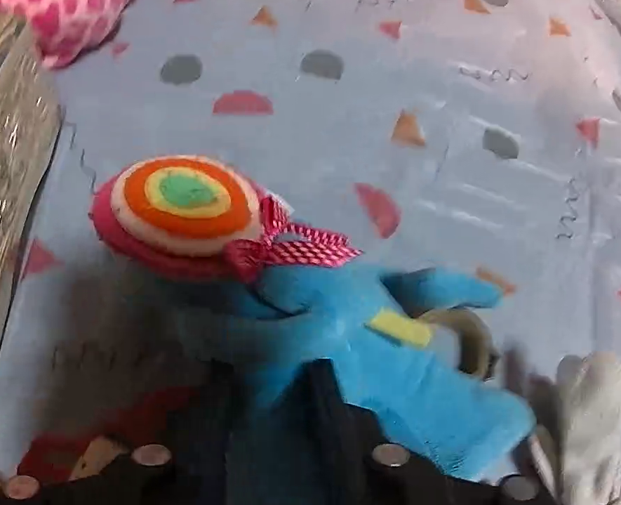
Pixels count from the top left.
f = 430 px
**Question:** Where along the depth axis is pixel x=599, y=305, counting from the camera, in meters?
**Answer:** 0.238

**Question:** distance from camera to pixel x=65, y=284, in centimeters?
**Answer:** 19.8

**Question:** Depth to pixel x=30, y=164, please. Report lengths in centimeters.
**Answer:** 19.3

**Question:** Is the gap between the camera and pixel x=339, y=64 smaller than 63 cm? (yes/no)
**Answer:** yes

